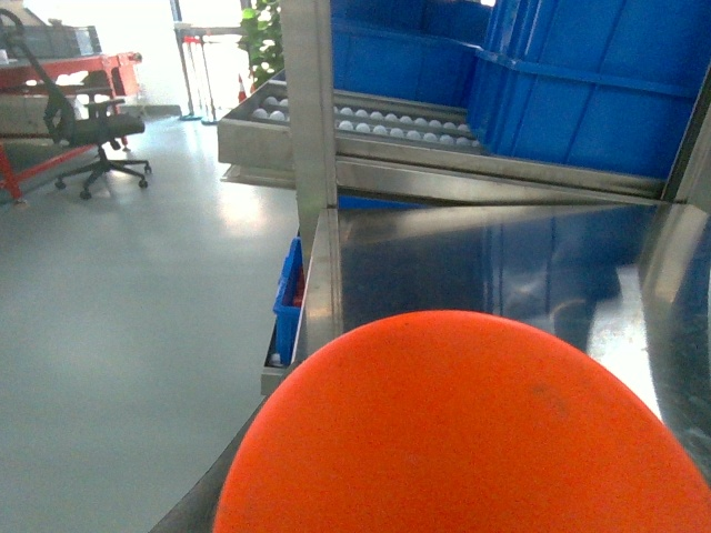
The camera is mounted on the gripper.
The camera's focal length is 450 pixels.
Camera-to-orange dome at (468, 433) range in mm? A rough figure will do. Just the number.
70
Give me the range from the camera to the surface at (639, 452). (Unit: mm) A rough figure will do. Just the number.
67
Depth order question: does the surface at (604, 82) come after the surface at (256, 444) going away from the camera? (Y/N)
Y
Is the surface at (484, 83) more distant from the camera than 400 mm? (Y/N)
Y
